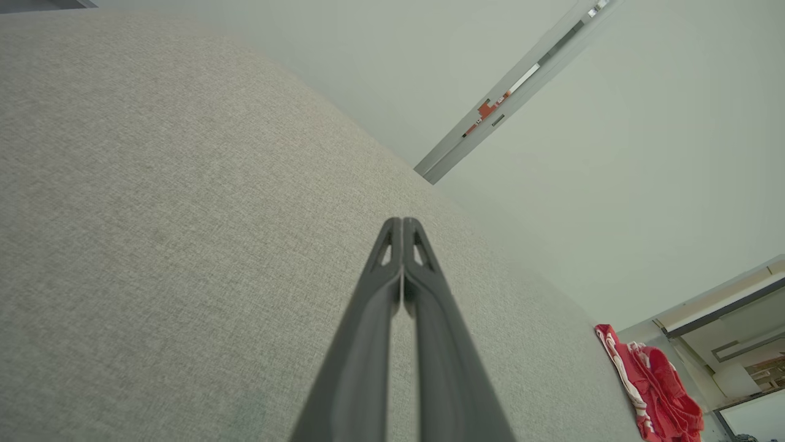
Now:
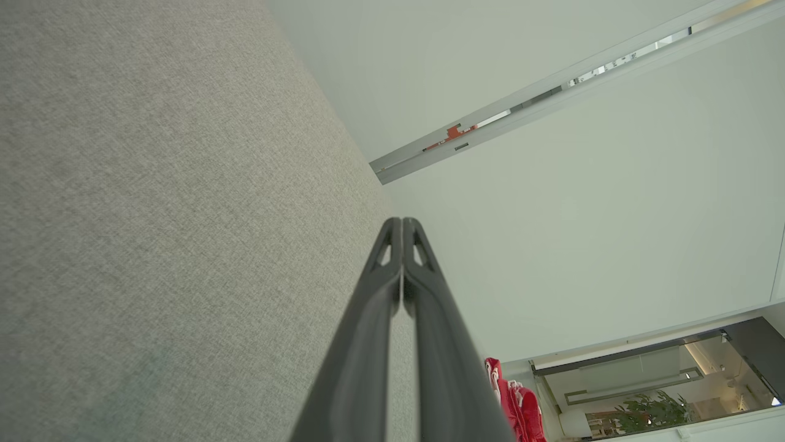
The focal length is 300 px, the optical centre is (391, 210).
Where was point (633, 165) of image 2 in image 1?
[699, 70]
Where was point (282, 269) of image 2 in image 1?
[351, 276]
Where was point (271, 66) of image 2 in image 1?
[296, 110]
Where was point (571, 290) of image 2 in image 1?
[677, 230]
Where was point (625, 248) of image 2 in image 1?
[724, 164]
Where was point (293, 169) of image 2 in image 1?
[338, 189]
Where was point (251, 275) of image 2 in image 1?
[326, 286]
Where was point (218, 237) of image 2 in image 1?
[290, 260]
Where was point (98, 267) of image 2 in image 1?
[204, 303]
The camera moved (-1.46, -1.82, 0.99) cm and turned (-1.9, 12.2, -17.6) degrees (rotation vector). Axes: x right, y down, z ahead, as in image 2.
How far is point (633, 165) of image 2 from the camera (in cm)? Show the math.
Same point in image 1: (699, 70)
Lens distortion: too large to triangulate
Depth ≈ 71.4 cm
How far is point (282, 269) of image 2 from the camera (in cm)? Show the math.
Same point in image 1: (351, 276)
Lens distortion: small
With the camera's turn undone = (351, 276) rotated by (1.9, -12.2, 17.6) degrees = (266, 243)
Shift in y = 243 - 269 = -26 px
Pixels from centre = 243 - 210 = 33 px
Depth = (focal length * move down - pixels from centre * move ahead) / shift = (300 * (-1.82) - 33 * 0.99) / (-26) = (-546 - 32.67) / (-26) = -578.67 / (-26) = 22.3 cm
